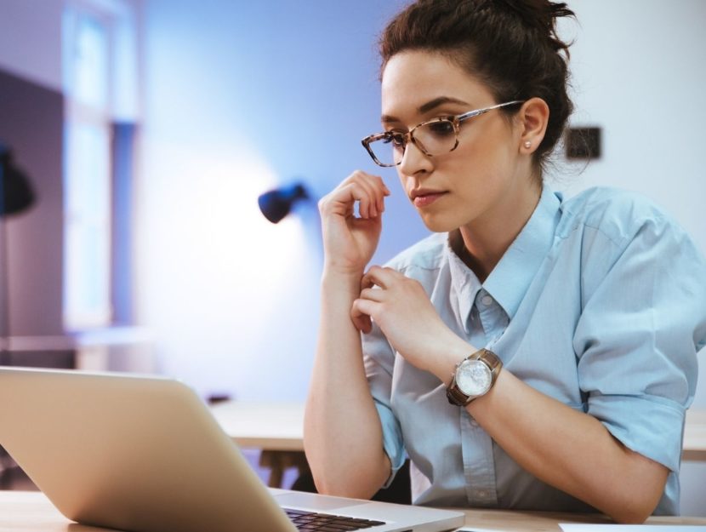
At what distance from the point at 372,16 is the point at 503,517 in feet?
9.72

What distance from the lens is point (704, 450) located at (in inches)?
66.3

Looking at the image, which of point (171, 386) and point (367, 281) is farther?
point (367, 281)

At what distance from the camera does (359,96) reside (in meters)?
3.68

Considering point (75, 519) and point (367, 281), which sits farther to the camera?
point (367, 281)

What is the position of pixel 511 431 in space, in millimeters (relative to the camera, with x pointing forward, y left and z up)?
(1064, -197, -206)

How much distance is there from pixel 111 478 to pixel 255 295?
3162mm

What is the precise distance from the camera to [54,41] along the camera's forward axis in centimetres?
411

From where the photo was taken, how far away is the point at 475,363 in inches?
42.1

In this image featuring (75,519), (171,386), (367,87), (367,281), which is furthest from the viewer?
(367,87)

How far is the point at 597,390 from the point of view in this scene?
1.11 metres

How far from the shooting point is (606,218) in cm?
120

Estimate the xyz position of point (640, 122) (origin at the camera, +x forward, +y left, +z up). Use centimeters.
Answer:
(286, -96, 48)

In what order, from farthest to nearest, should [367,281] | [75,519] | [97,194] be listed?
[97,194], [367,281], [75,519]

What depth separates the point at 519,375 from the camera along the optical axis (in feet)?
3.87

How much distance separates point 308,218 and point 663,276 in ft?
9.04

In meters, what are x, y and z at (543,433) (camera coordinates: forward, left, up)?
(1.04, -0.23, -0.20)

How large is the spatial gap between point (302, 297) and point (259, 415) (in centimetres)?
155

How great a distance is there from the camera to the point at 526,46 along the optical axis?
4.20 ft

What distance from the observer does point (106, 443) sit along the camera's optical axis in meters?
0.77

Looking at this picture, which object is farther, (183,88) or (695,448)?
(183,88)

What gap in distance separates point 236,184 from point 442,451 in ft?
9.57

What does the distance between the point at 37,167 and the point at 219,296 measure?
1037 millimetres
